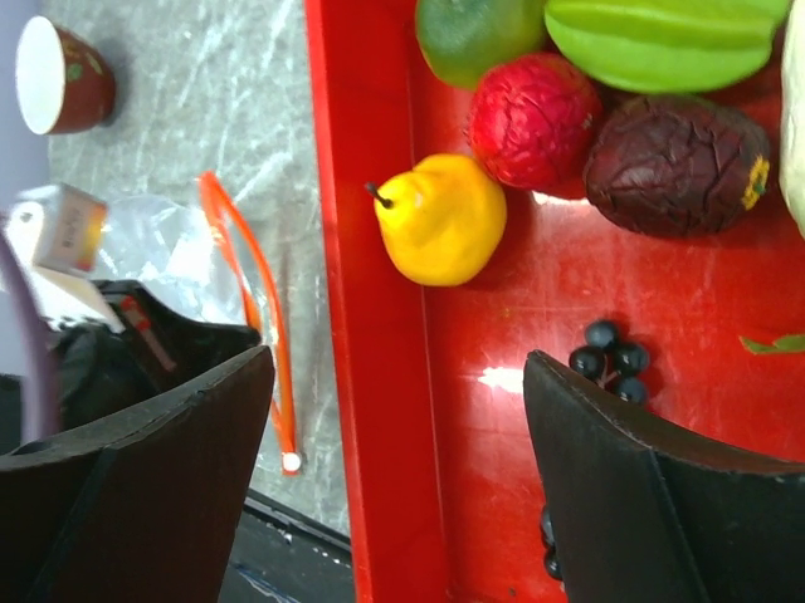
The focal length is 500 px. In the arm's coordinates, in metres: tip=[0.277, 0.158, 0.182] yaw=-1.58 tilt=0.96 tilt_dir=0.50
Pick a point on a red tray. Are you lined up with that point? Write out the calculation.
Red tray: at (445, 490)
Spot straight below the gripper: (570, 313)
Gap right in the image ≈ -0.083 m
Gap up in the image ≈ -0.129 m
Image right, in the arm's axes = (cos(yaw), sin(yaw)) = (cos(-1.58), sin(-1.58)) = (-0.009, -1.000)
Image up, in the arm's axes = (-sin(yaw), cos(yaw)) = (1.000, -0.009)
Move = gap right * image right + gap up * image up = -0.083 * (-0.009, -1.000) + (-0.129) * (1.000, -0.009) = (-0.128, 0.084) m
Target = tip + move = (0.277, 0.158) + (-0.128, 0.084) = (0.149, 0.242) m
Length of the move = sqrt((-0.128)^2 + 0.084^2) = 0.153 m
Lined up (within 0.02 m)? 0.153 >= 0.02, so no
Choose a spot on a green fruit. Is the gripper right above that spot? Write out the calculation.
Green fruit: at (466, 37)
Spot straight below the gripper: (570, 313)
Gap right in the image ≈ -0.039 m
Gap up in the image ≈ 0.144 m
Image right, in the arm's axes = (cos(yaw), sin(yaw)) = (cos(-1.58), sin(-1.58)) = (-0.009, -1.000)
Image up, in the arm's axes = (-sin(yaw), cos(yaw)) = (1.000, -0.009)
Move = gap right * image right + gap up * image up = -0.039 * (-0.009, -1.000) + 0.144 * (1.000, -0.009) = (0.144, 0.038) m
Target = tip + move = (0.277, 0.158) + (0.144, 0.038) = (0.421, 0.196) m
Length of the move = sqrt(0.144^2 + 0.038^2) = 0.149 m
Lined up (within 0.02 m)? 0.149 >= 0.02, so no
